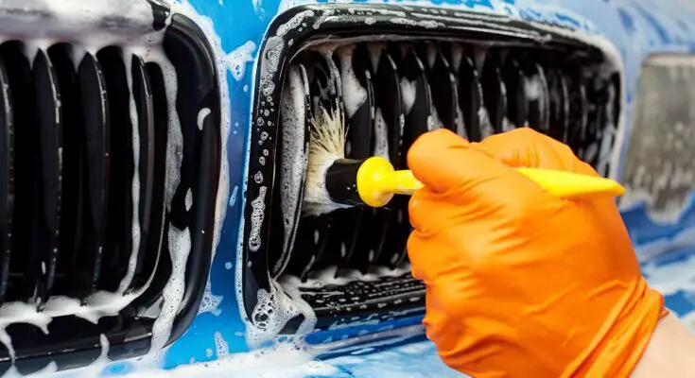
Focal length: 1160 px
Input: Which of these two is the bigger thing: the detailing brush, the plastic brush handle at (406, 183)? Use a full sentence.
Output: Comparing the detailing brush and the plastic brush handle at (406, 183), the one that measures more along its longest axis is the detailing brush.
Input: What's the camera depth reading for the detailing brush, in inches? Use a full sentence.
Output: Seen from the camera, the detailing brush lies at a depth of 30.2 inches.
